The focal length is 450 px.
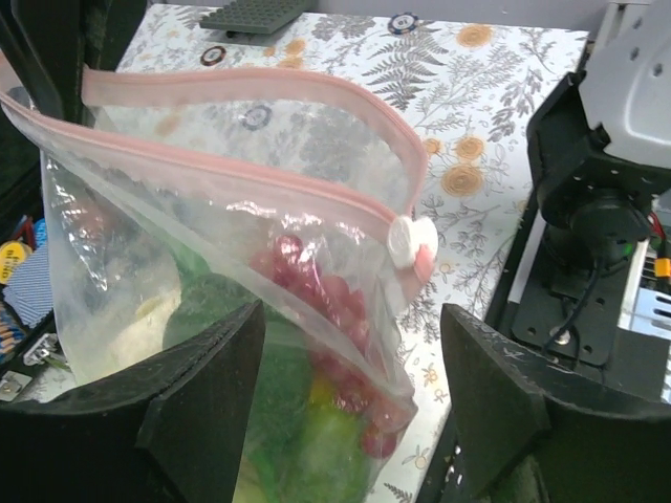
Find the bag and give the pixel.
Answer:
(121, 284)

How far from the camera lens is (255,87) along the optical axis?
0.214 m

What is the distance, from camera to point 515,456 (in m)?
0.079

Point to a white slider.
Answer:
(413, 239)

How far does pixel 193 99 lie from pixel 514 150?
0.331 m

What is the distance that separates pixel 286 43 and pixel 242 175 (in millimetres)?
535

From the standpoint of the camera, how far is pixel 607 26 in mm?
479

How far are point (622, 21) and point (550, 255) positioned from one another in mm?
313

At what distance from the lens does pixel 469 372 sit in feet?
0.366

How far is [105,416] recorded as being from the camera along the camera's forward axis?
0.192 feet

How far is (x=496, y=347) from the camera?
0.101 meters

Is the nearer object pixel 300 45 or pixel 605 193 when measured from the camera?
pixel 605 193

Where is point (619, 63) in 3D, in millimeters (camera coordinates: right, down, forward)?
(144, -95, 220)

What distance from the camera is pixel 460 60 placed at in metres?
0.518

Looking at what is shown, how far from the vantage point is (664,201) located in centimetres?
36.4

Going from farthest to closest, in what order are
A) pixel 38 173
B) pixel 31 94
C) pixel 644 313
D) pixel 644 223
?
pixel 38 173
pixel 644 313
pixel 644 223
pixel 31 94

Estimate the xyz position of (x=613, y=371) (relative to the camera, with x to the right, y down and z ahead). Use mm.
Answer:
(200, 86, 310)

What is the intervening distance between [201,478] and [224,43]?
2.285 ft

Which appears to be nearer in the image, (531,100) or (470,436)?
(470,436)
